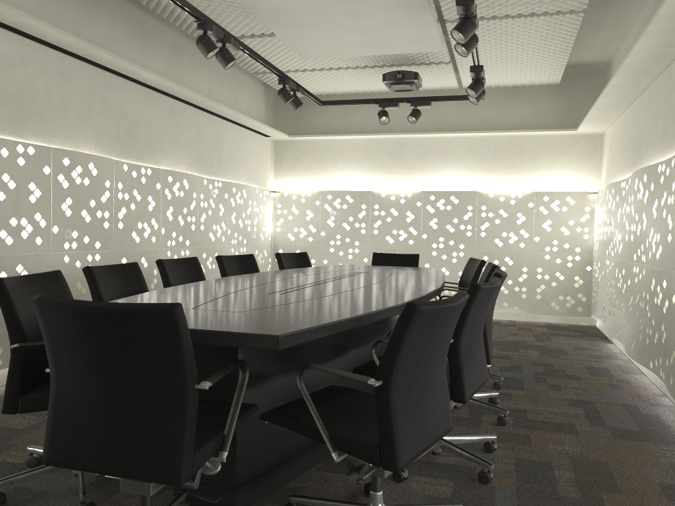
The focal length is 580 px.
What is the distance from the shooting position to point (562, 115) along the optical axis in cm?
623

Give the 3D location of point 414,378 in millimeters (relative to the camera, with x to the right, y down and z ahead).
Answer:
(209, 342, 1594)

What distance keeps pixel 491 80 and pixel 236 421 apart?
5150 mm

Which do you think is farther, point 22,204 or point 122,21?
point 122,21

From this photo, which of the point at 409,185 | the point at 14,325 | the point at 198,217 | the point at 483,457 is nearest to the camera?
the point at 14,325

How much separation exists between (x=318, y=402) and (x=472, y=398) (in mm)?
1395

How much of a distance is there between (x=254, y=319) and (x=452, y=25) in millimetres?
3399

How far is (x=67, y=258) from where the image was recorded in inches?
151

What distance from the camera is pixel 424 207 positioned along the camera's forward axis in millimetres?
6521

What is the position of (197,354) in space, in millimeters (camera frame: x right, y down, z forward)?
(-462, 334, 1929)

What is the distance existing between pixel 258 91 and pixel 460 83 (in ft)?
7.47

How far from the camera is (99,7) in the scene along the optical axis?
4.04 m

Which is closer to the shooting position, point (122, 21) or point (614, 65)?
point (122, 21)

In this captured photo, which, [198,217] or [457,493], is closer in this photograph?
[457,493]

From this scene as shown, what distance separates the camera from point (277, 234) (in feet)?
23.0

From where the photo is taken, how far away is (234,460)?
190 centimetres

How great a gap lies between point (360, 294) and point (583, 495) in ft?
3.75

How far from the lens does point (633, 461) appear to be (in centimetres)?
244

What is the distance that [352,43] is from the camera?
3.78 metres

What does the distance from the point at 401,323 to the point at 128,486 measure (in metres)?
0.86

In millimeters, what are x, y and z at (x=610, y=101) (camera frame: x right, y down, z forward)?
(2168, -1208, 4649)

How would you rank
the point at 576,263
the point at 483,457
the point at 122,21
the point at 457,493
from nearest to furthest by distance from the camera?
the point at 457,493 < the point at 483,457 < the point at 122,21 < the point at 576,263

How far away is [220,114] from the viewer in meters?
5.56
